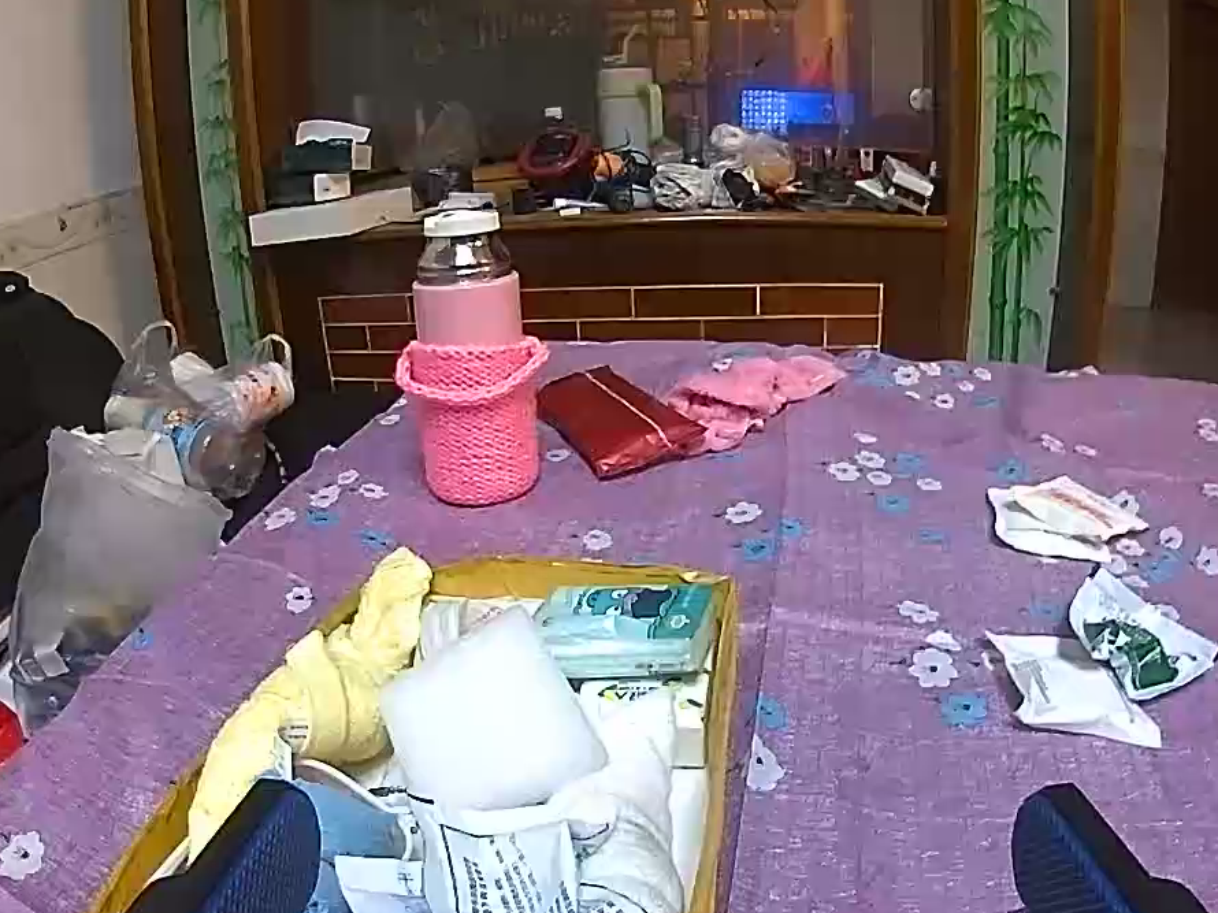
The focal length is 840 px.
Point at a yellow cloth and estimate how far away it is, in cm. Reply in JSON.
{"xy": [352, 680], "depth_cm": 30.7}
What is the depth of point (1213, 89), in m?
3.492
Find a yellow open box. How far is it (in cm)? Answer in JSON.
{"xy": [715, 804], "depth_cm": 25.2}
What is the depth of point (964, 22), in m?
1.060
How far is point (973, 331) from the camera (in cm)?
143.1
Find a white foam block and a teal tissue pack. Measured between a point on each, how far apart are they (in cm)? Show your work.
White foam block: at (489, 722), depth ~ 28.5 cm
Teal tissue pack: at (632, 626), depth ~ 33.8 cm
Offset in the image plane ~ 5.6 cm
Depth offset = 33.8 - 28.5 = 5.3 cm
Total distance = sqrt(offset in the image plane**2 + depth offset**2) = sqrt(5.6**2 + 5.3**2) = 7.7 cm
